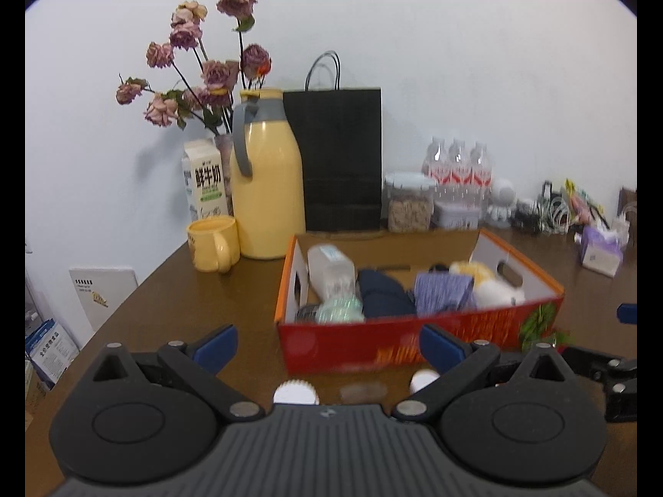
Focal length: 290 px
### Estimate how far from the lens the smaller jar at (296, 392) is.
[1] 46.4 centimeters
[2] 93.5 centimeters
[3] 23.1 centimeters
[3] 23.1 centimeters

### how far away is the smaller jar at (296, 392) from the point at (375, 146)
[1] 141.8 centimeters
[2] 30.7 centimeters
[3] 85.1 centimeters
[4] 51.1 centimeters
[4] 51.1 centimeters

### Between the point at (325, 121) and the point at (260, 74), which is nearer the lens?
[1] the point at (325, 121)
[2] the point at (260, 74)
[2] the point at (260, 74)

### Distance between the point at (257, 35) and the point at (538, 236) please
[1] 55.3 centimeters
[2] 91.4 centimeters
[2] 91.4 centimeters

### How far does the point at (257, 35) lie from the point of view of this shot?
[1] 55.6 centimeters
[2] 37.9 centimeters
[1] 55.6 centimeters

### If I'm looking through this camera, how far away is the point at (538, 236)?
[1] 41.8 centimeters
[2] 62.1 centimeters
[2] 62.1 centimeters

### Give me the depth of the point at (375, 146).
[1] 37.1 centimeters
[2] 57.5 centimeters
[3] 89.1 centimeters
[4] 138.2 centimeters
[2] 57.5 centimeters

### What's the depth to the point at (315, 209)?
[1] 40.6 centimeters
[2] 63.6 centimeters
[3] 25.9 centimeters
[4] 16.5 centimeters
[2] 63.6 centimeters

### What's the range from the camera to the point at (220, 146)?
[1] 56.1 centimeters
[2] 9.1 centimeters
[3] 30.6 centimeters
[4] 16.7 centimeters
[1] 56.1 centimeters

